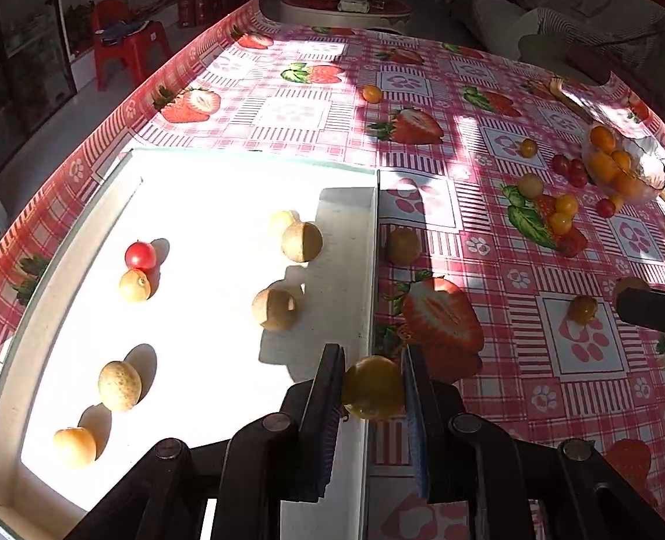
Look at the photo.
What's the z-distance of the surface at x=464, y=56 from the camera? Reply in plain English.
The distance between the lens and the surface at x=464, y=56 is 548mm.
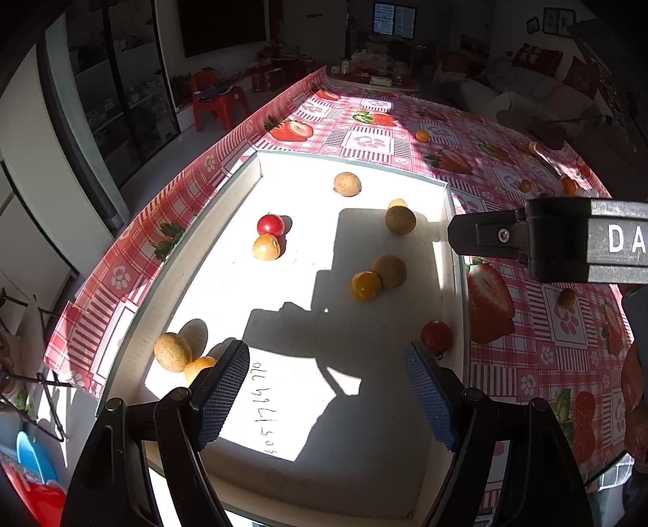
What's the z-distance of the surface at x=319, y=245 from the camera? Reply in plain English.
The distance between the lens and the surface at x=319, y=245 is 207mm.
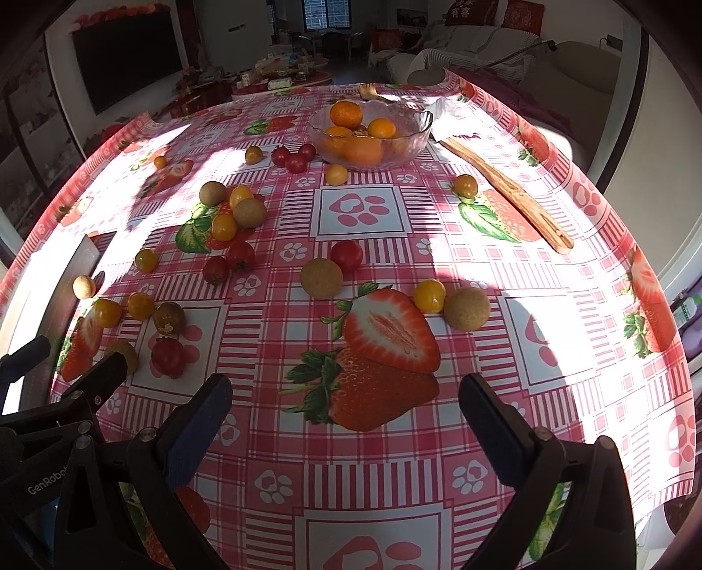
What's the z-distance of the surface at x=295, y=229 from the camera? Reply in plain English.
The distance between the lens and the surface at x=295, y=229 is 199mm.
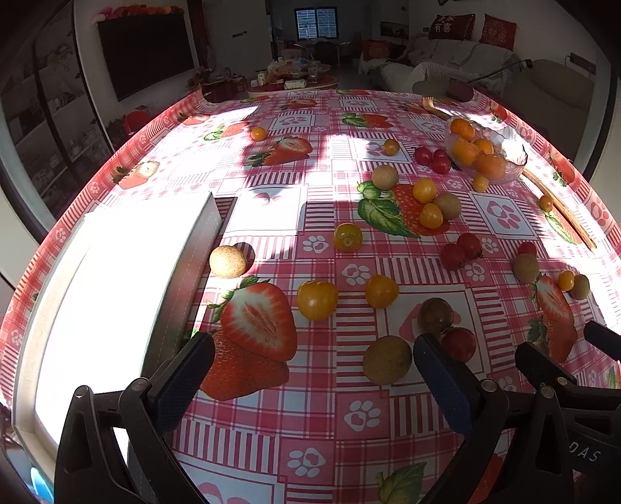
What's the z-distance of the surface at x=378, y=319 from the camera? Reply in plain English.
The distance between the lens and the surface at x=378, y=319 is 143mm.
